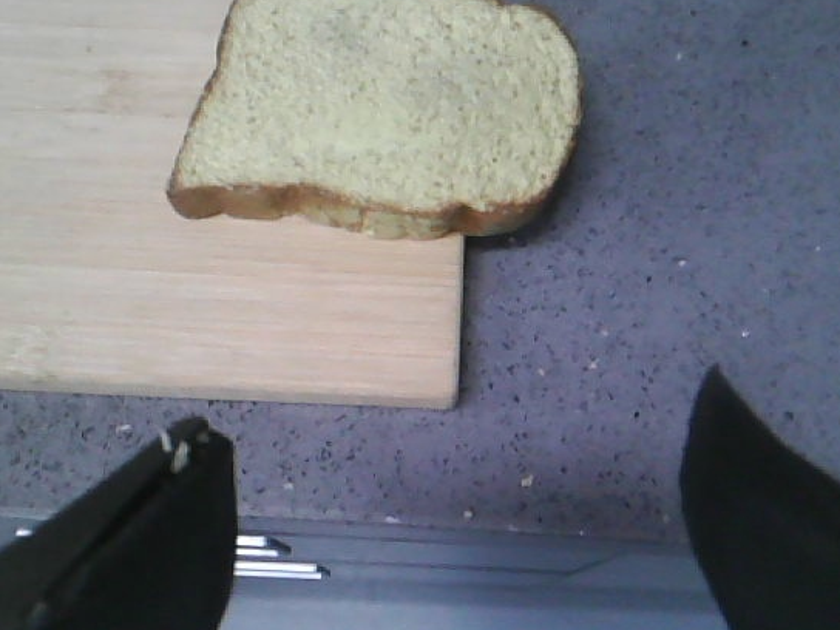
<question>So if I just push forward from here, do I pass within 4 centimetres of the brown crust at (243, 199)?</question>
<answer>No.</answer>
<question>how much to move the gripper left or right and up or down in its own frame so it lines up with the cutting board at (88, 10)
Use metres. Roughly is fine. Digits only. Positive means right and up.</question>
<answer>[-0.15, 0.06]</answer>
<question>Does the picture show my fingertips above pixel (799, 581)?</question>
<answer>Yes.</answer>
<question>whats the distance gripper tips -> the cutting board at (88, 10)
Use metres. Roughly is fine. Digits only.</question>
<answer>0.29</answer>
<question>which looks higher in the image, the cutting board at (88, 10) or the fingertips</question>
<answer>The cutting board at (88, 10).</answer>
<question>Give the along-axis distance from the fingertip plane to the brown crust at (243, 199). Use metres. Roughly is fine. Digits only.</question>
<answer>0.16</answer>
